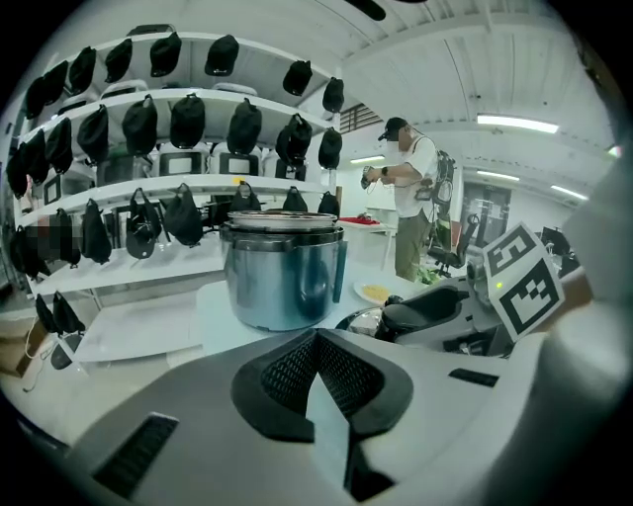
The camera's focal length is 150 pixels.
| cooker (x, y) | (x=286, y=273) |
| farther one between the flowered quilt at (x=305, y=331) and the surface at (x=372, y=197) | can't see any flowered quilt |
